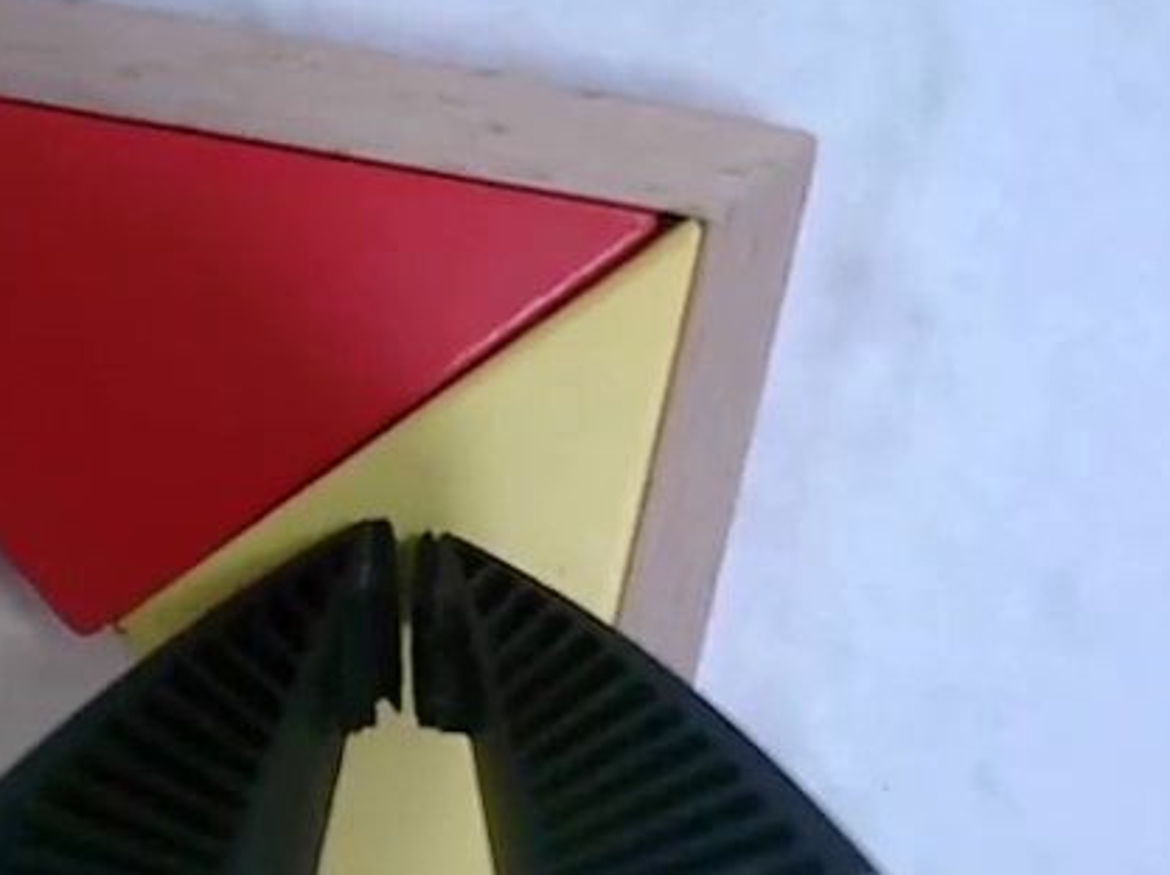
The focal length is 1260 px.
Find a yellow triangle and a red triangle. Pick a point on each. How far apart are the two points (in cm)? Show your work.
Yellow triangle: pixel (520, 458), depth ≈ 12.9 cm
Red triangle: pixel (127, 329), depth ≈ 12.1 cm
Gap in the image plane ≈ 4.0 cm
Depth gap = 12.9 - 12.1 = 0.8 cm
Distance = √(gap in the image plane² + depth gap²) = √(4.0² + 0.8²) = 4.1 cm
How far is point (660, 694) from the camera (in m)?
0.10
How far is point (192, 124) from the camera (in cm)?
11.8
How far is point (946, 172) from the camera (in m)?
0.13
